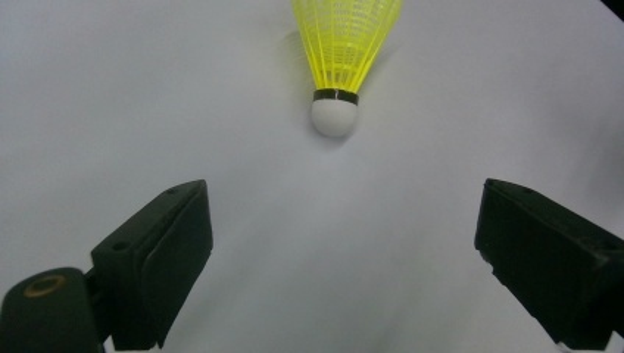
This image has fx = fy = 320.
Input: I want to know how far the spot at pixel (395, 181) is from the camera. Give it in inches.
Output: 7.8
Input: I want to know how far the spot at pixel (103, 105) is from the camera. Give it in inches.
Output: 6.5
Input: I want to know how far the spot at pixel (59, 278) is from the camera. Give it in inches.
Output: 2.4
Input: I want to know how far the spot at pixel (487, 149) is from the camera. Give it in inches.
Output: 9.0
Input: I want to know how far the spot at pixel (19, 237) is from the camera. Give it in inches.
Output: 5.4
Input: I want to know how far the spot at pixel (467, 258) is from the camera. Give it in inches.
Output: 7.7
